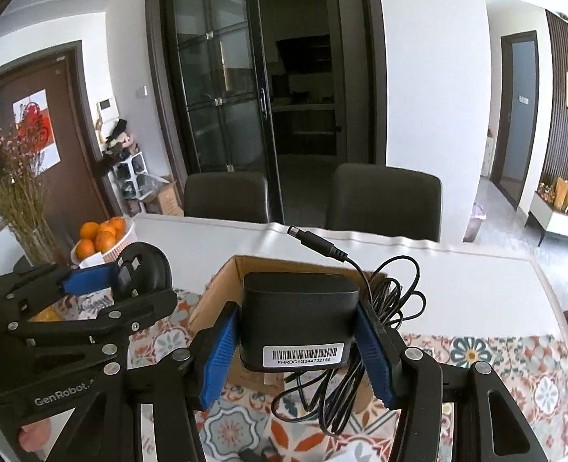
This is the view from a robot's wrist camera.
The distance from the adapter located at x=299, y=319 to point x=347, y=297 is 0.02 m.
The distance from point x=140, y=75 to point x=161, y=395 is 2.17 m.
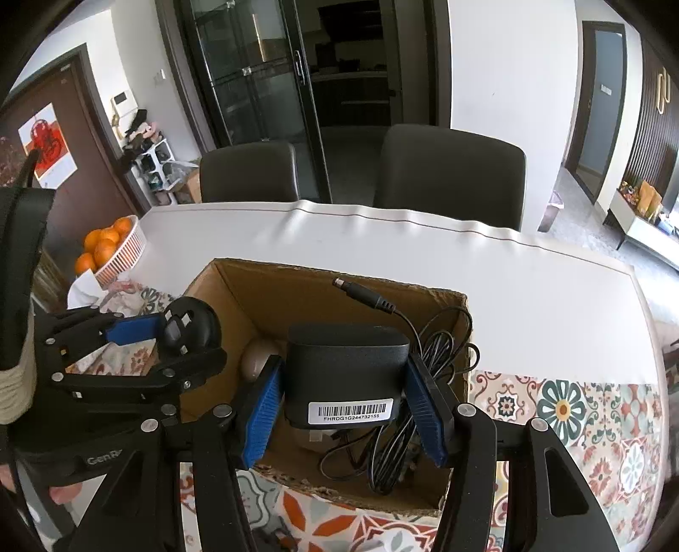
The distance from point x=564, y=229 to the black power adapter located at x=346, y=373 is 2.23 m.
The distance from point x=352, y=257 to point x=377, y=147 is 2.44 m.
